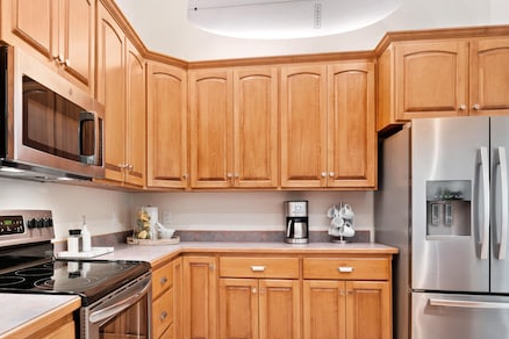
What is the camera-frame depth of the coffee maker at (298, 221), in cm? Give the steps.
Opposite edges: (296, 200), (296, 243)
Actual size across the view ≈ 36.5 cm
Size in the image = 243 - 200 = 43 px
Focal length ≈ 380 px
Depth = focal length × actual size / size in the image = 380 × 36.5 / 43 = 322.6 cm
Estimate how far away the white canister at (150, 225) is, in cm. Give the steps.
Opposite edges: (149, 206), (152, 239)
Actual size across the view ≈ 28.2 cm
Size in the image = √((152 - 149)² + (239 - 206)²) = 33 px
Depth = focal length × actual size / size in the image = 380 × 28.2 / 33 = 324.7 cm
